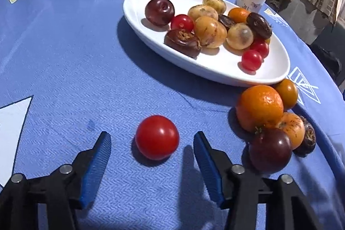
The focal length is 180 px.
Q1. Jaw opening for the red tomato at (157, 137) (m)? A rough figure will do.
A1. 0.03 metres.

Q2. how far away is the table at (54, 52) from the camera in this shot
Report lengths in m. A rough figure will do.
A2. 0.18 metres.

